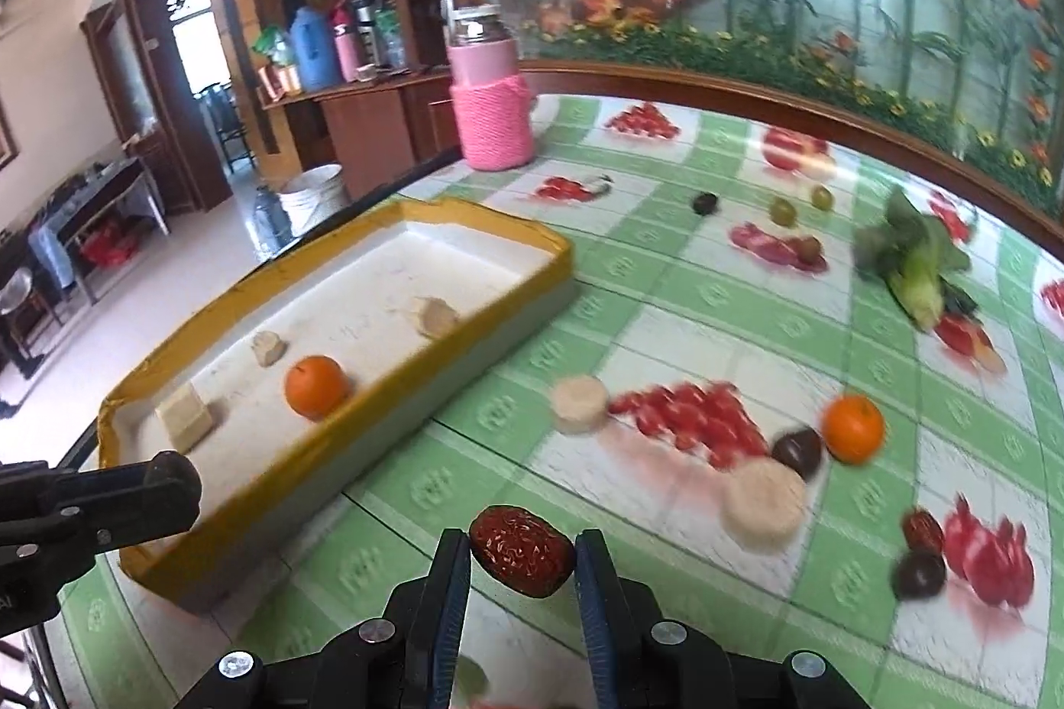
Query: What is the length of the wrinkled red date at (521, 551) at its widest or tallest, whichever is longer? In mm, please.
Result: 29 mm.
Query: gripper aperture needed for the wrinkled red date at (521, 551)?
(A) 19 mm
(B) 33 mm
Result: (A)
